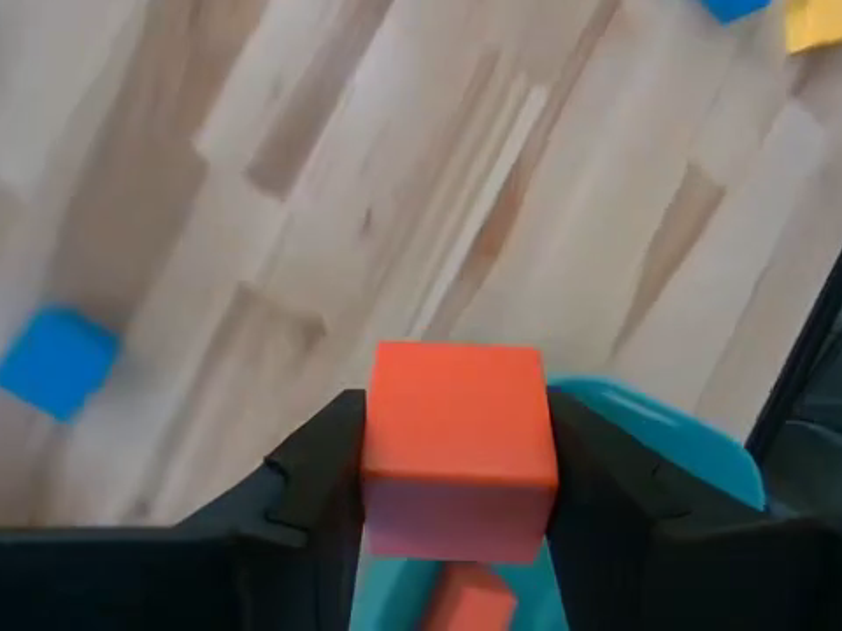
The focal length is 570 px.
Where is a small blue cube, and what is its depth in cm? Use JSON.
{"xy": [51, 370], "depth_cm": 20.4}
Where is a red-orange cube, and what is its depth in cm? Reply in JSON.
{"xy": [456, 446], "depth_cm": 9.2}
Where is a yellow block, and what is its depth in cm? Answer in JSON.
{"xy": [816, 25], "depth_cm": 31.2}
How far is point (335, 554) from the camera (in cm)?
7.5
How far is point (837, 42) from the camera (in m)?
0.335
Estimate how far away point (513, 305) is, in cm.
29.3
